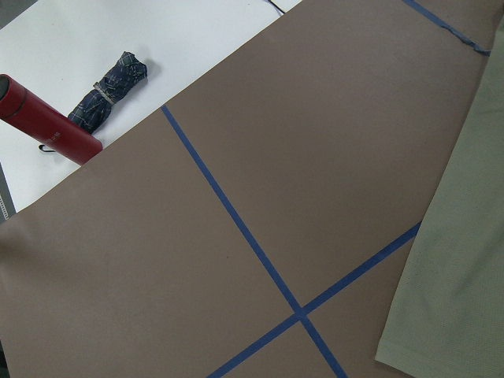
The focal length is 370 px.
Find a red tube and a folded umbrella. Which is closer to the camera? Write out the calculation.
Red tube: at (42, 119), depth ≈ 64.6 cm
Folded umbrella: at (106, 90), depth ≈ 78.3 cm
Comparison: 64.6 < 78.3
Closer to the camera: red tube
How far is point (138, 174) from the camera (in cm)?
58.3
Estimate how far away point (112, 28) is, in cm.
88.7
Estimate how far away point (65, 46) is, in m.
0.916
